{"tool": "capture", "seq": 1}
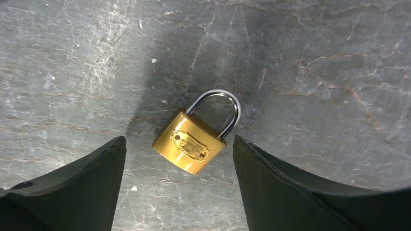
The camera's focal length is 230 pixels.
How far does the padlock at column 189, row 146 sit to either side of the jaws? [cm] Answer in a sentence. The off-center distance of the padlock at column 189, row 146 from the gripper centerline is 0.6 cm right.
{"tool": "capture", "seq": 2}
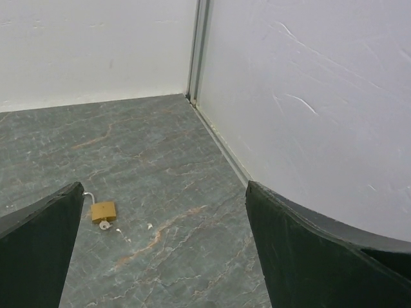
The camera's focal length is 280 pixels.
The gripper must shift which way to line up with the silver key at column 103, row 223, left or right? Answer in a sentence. The silver key at column 103, row 223 is positioned to the gripper's left.
